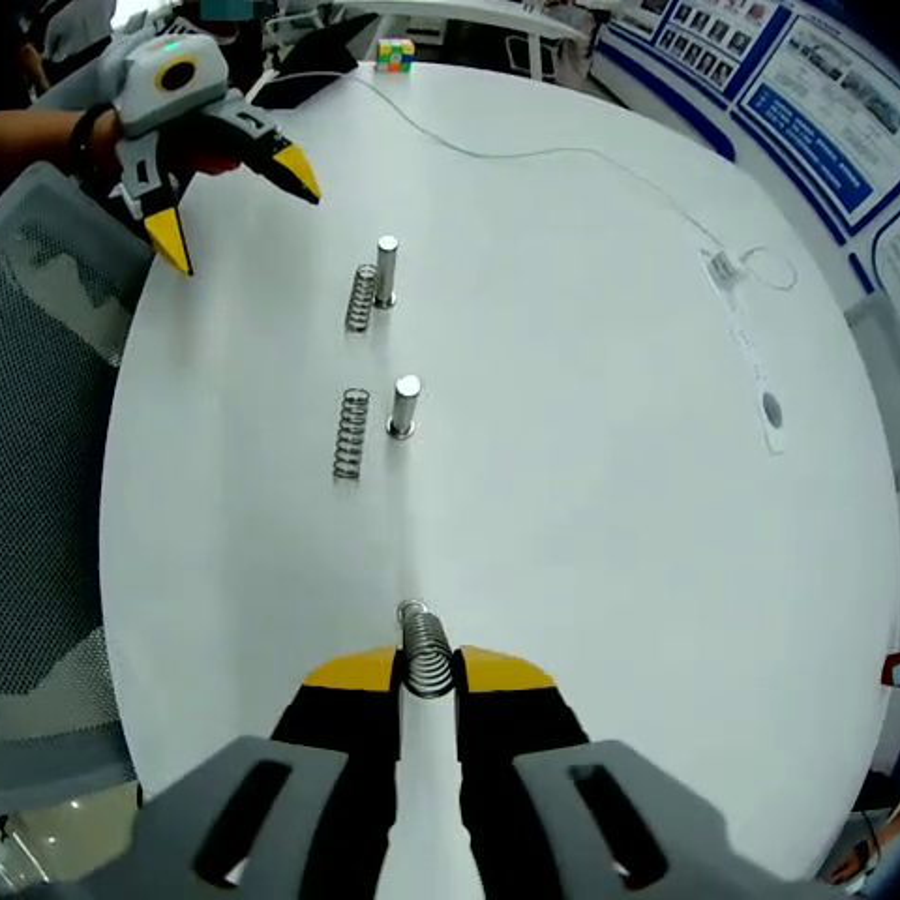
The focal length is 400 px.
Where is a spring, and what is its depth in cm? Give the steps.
Pixel: (355, 402)
Edge pixels: (345, 476), (356, 388)
Size in the image = √((356 - 345)² + (476 - 388)²) = 89 px
Physical size ≈ 5.4 cm
Distance = focal length · physical size / size in the image = 400 · 5.4 / 89 = 24.3 cm
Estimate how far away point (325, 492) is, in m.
0.22
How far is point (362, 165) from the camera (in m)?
0.30
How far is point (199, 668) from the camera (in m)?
0.18
